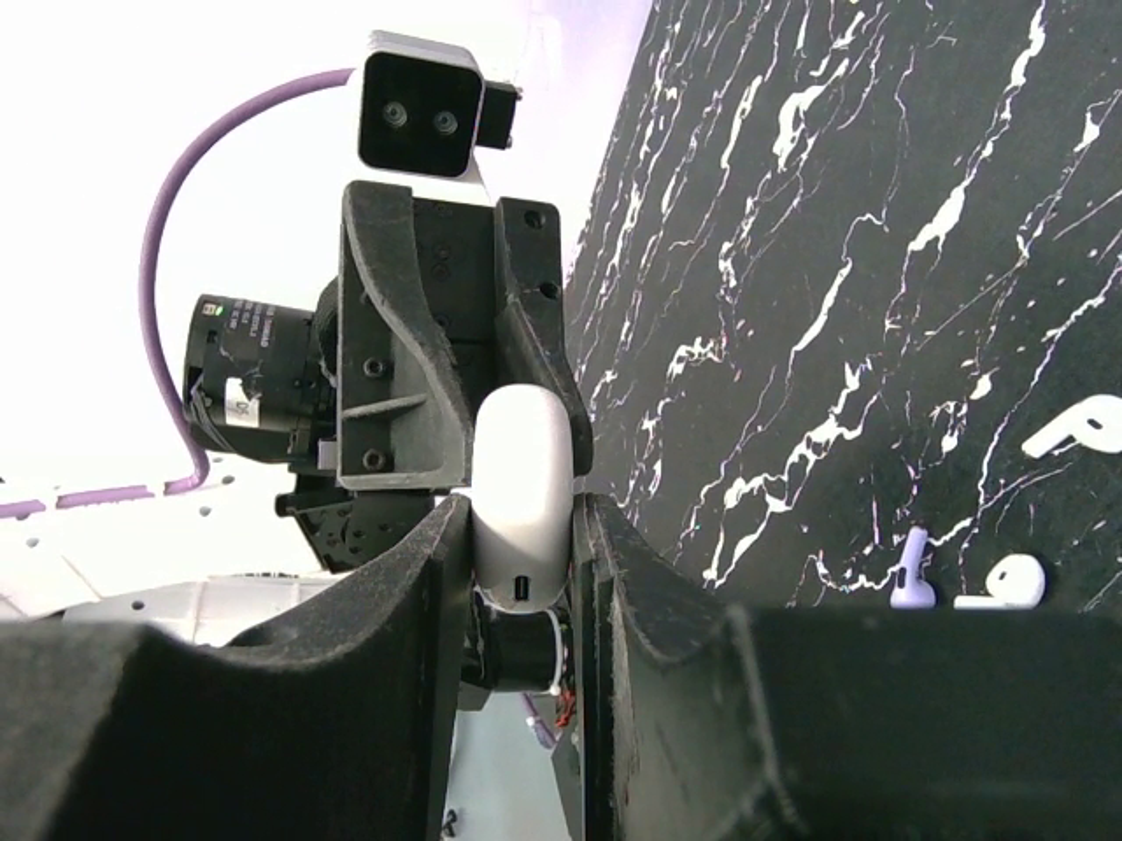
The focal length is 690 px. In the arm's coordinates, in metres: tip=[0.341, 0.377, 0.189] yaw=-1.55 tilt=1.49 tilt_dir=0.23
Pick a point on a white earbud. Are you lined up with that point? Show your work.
White earbud: at (1014, 582)
Where the gripper would land if lowered straight down: (1043, 567)
Error right in the image ≈ -0.007 m
Error up in the image ≈ -0.004 m
Image right, in the arm's axes = (cos(yaw), sin(yaw)) = (cos(-1.55), sin(-1.55)) = (0.021, -1.000)
Image up, in the arm's axes = (-sin(yaw), cos(yaw)) = (1.000, 0.021)
Move = error right × image right + error up × image up = -0.007 × (0.021, -1.000) + (-0.004) × (1.000, 0.021) = (-0.004, 0.007) m
Goal = tip + move = (0.341, 0.377) + (-0.004, 0.007) = (0.337, 0.384) m
Distance to move = √((-0.004)² + 0.007²) = 0.008 m
Lined up (within 0.02 m)? 0.008 < 0.02, so yes
